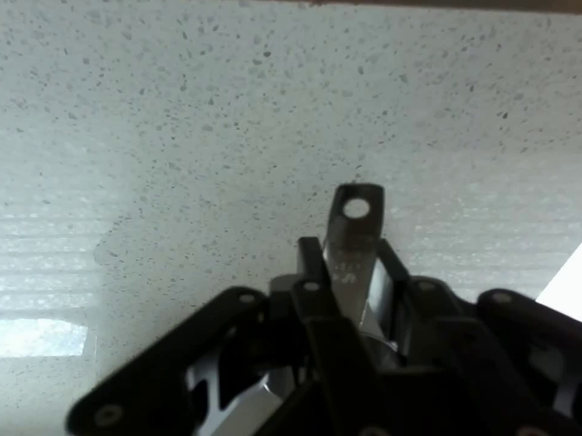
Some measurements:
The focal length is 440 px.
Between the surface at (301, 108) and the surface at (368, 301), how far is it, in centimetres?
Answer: 12.4 cm
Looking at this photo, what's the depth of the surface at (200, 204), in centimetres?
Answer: 28.9 cm
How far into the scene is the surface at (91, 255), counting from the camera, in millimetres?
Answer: 310 mm
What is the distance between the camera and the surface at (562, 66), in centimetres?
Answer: 24.7 cm
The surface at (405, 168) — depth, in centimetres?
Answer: 28.8 cm
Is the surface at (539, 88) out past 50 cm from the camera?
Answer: No
